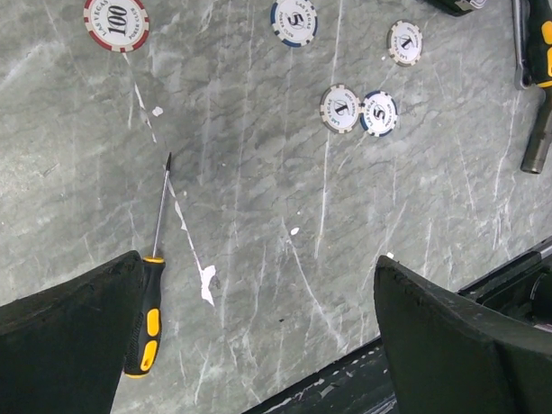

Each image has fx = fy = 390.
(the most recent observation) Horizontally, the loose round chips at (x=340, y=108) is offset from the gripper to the right.
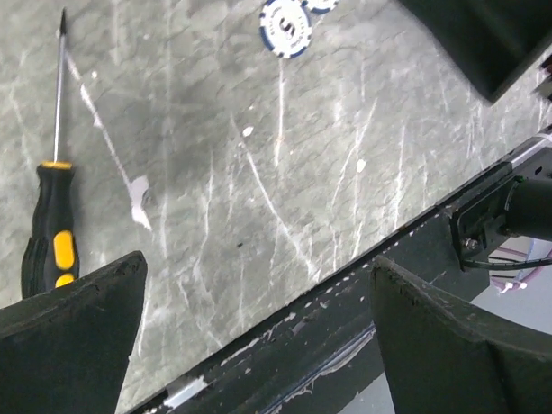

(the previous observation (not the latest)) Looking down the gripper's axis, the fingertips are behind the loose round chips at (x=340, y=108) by 0.197 m.
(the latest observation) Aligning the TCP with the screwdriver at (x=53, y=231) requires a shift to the left.
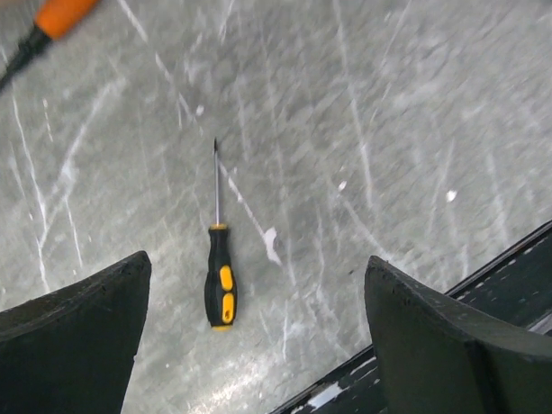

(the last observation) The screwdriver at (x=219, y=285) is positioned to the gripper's left.
